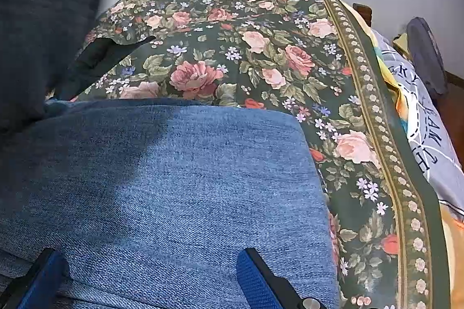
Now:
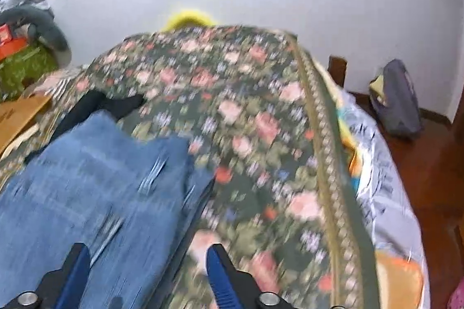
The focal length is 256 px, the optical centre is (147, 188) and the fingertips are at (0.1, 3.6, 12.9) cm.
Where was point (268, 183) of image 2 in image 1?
[309, 119]
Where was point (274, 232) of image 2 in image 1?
[324, 178]
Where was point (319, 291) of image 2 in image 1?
[384, 253]
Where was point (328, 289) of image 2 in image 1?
[394, 251]
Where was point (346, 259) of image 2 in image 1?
[411, 213]
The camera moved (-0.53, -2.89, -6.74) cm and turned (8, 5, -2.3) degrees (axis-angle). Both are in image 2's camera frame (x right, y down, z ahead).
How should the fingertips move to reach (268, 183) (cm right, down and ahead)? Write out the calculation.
In image 1: (309, 119)
Lens distortion: too large to triangulate
Depth ≈ 33.3 cm
Right of the camera ≈ 17.2 cm
Down from the camera ≈ -0.8 cm
Offset = (right, down, depth) - fingertips = (17.2, -0.8, 33.3) - (0.1, 3.6, 12.9) = (17.1, -4.4, 20.4) cm
Between the fingers? no
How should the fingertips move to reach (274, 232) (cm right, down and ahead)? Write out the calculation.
In image 1: (324, 178)
Lens distortion: too large to triangulate
Depth ≈ 28.4 cm
Right of the camera ≈ 15.7 cm
Down from the camera ≈ 5.4 cm
Offset = (right, down, depth) - fingertips = (15.7, 5.4, 28.4) - (0.1, 3.6, 12.9) = (15.6, 1.8, 15.5) cm
Between the fingers? no
